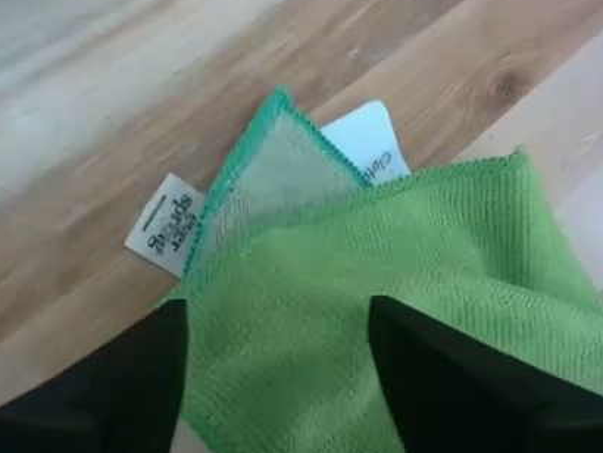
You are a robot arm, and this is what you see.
wrist-cam TCP alignment to the green towel @ (441, 239):
5.7 centimeters to the right, 0.2 centimeters up.
the small white tag @ (161, 237) from gripper fingertips:
4.3 centimeters.
forward gripper travel left to the green towel @ (441, 239):
4.7 centimeters.
